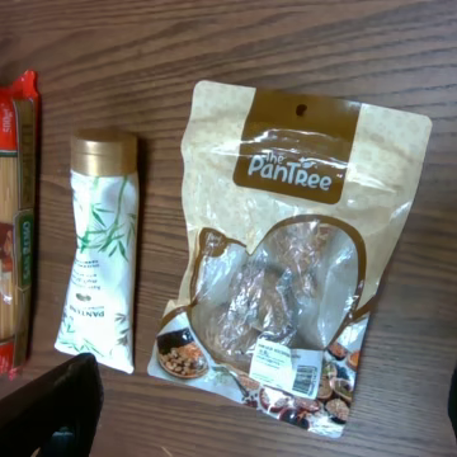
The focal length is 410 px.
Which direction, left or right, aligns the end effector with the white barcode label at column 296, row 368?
right
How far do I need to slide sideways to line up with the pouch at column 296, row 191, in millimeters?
right: 14 millimeters
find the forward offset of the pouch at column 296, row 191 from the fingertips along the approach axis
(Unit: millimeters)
175 millimeters
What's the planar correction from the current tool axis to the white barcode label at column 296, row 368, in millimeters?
right: 15 millimeters, down: 136 millimeters
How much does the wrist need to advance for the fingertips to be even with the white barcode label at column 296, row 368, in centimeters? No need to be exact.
15 centimeters
